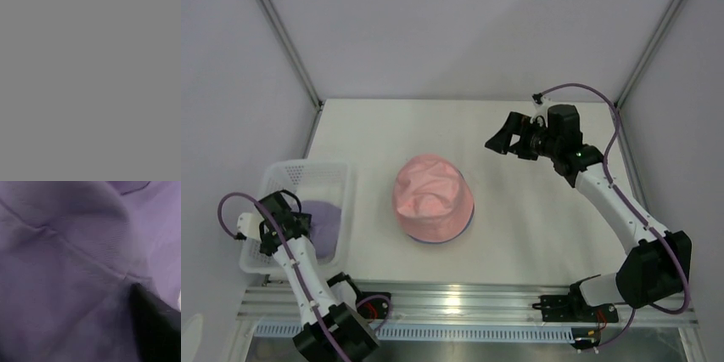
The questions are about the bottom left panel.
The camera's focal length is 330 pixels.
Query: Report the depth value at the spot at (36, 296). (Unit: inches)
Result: ~4.6 inches.
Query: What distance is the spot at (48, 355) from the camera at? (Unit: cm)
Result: ~12.5 centimeters.
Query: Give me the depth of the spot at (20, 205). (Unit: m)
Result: ~0.111 meters.
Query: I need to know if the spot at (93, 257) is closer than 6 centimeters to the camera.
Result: No.
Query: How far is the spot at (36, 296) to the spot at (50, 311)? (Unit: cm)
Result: ~0.8 centimeters.
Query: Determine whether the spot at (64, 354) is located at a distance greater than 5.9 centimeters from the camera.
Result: Yes.
